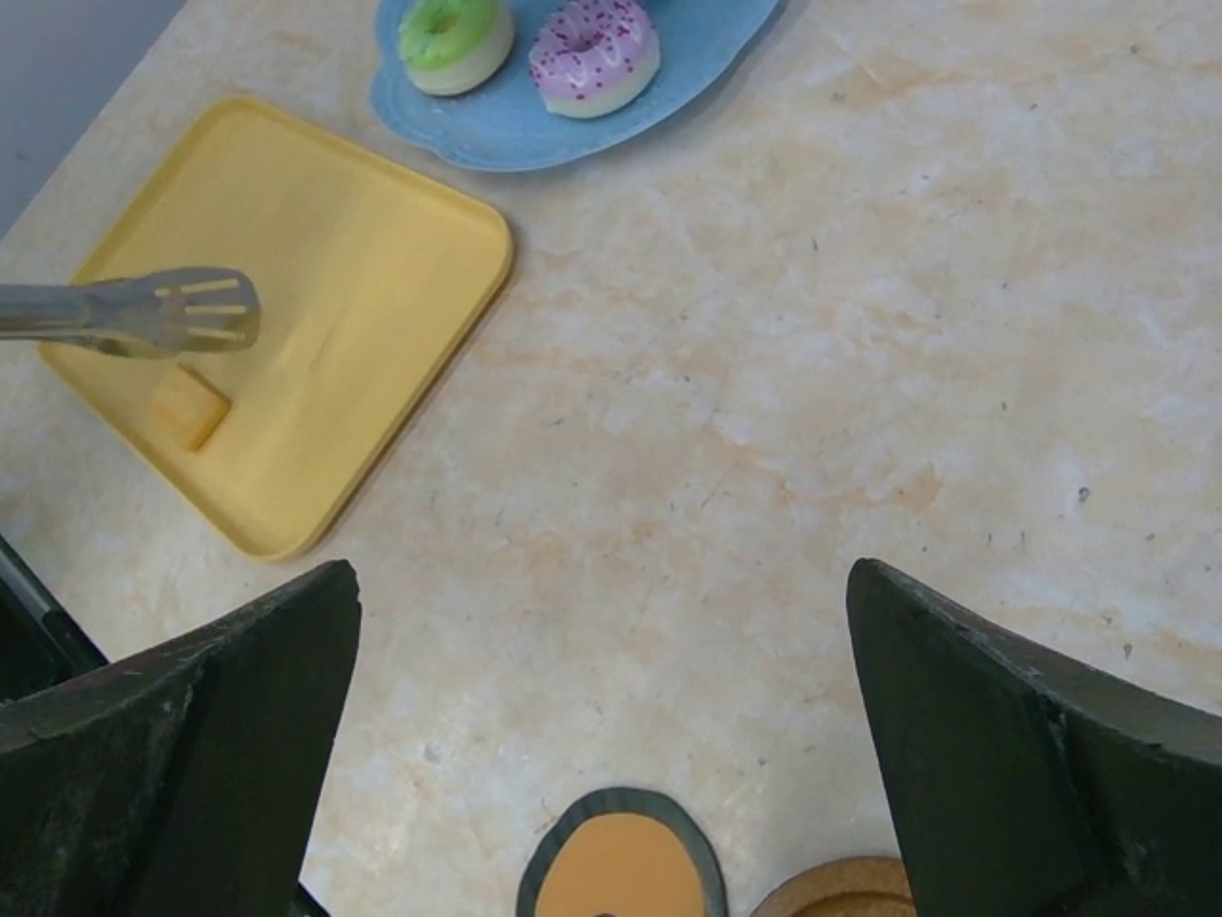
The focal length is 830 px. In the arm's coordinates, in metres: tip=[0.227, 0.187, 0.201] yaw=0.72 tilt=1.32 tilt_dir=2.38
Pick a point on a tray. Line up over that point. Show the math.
Tray: pixel (373, 253)
Where the gripper would land: (780, 716)
Gap right in the picture ≈ -0.208 m
Gap up in the picture ≈ 0.263 m
Picture right, in the arm's axes = (cos(yaw), sin(yaw)) = (cos(0.72), sin(0.72)) = (0.752, 0.659)
Picture up, in the arm's axes = (-sin(yaw), cos(yaw)) = (-0.659, 0.752)
Move = gap right * picture right + gap up * picture up = -0.208 * (0.752, 0.659) + 0.263 * (-0.659, 0.752) = (-0.330, 0.061) m
New position = tip + move = (0.227, 0.187) + (-0.330, 0.061) = (-0.103, 0.248) m
Distance to move = sqrt((-0.330)^2 + 0.061^2) = 0.336 m
Lined up before the move (within 0.02 m)? 0.336 >= 0.02, so no
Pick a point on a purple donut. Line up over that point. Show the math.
Purple donut: pixel (598, 37)
Where the gripper would land: (780, 716)
Gap right in the picture ≈ -0.056 m
Gap up in the picture ≈ 0.331 m
Picture right, in the arm's axes = (cos(yaw), sin(yaw)) = (cos(0.72), sin(0.72)) = (0.752, 0.659)
Picture up, in the arm's axes = (-sin(yaw), cos(yaw)) = (-0.659, 0.752)
Move = gap right * picture right + gap up * picture up = -0.056 * (0.752, 0.659) + 0.331 * (-0.659, 0.752) = (-0.260, 0.212) m
New position = tip + move = (0.227, 0.187) + (-0.260, 0.212) = (-0.033, 0.399) m
Distance to move = sqrt((-0.260)^2 + 0.212^2) = 0.335 m
Lined up before the move (within 0.02 m)? 0.335 >= 0.02, so no
